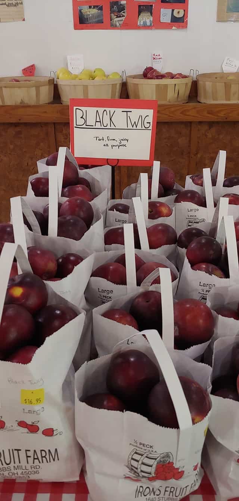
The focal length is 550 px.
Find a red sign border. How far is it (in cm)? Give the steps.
Pixel: (118, 105)
Edges: (70, 124), (155, 130)
Apparent size = sqrt((155 - 70)^2 + (130 - 124)^2) = 85 px
Actual size ≈ 25.1 cm
Depth = focal length * actual size / apparent size = 550 * 25.1 / 85 = 162.4 cm
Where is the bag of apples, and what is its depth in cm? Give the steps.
Pixel: (154, 316)
Edges: (92, 318), (213, 321)
Apparent size = sqrt((213 - 92)^2 + (321 - 318)^2) = 121 px
Actual size ≈ 24.3 cm
Depth = focal length * actual size / apparent size = 550 * 24.3 / 121 = 110.5 cm
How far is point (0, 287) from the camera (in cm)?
96.8
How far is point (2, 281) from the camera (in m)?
0.972
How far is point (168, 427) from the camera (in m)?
0.934
